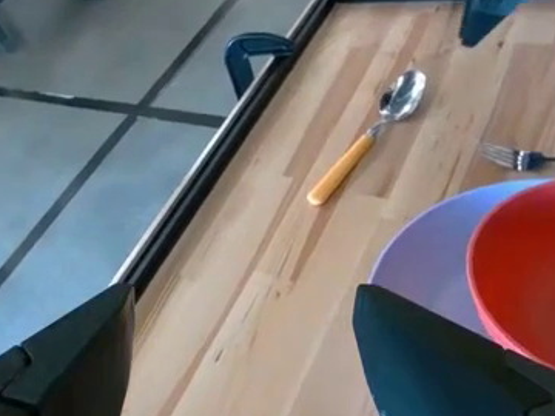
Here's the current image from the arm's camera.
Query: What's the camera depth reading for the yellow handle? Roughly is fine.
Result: Somewhere near 499 mm.
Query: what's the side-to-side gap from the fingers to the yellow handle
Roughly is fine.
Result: It's 110 mm right.
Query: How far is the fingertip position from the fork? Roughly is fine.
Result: About 437 mm from the fork.
